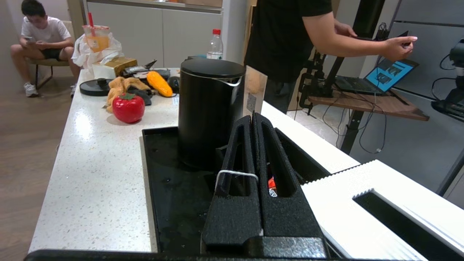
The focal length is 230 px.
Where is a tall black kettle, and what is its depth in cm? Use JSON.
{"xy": [211, 77], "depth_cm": 37.3}
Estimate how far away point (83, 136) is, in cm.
52.9
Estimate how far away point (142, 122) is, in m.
0.616
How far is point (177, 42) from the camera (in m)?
1.950
